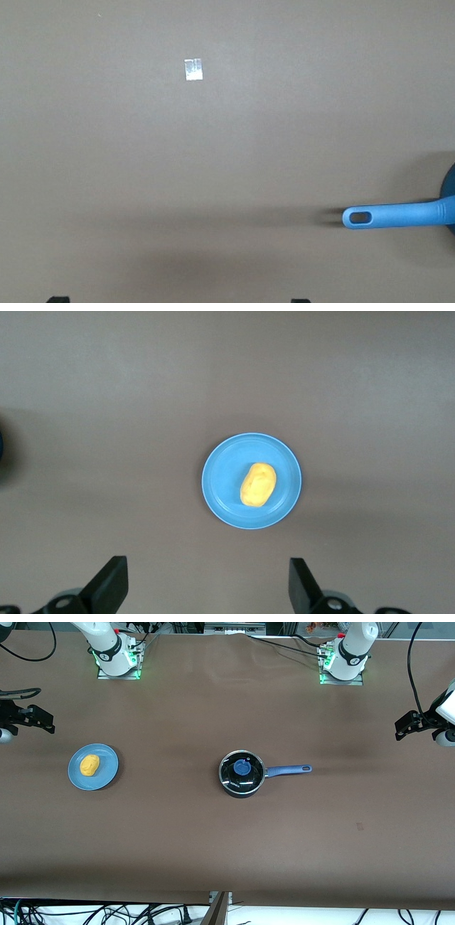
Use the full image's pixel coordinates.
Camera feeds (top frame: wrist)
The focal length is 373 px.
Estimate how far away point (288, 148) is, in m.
0.557
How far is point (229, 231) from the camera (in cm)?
57.1
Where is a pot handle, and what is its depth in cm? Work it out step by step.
Position in the image: (398, 215)
Edge pixels: (404, 203), (406, 227)
Apparent size = sqrt((406 - 404)**2 + (227 - 203)**2) = 24 px
Physical size ~ 2.9 cm
Distance = focal length * physical size / apparent size = 373 * 2.9 / 24 = 45.1 cm
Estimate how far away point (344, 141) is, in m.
0.554
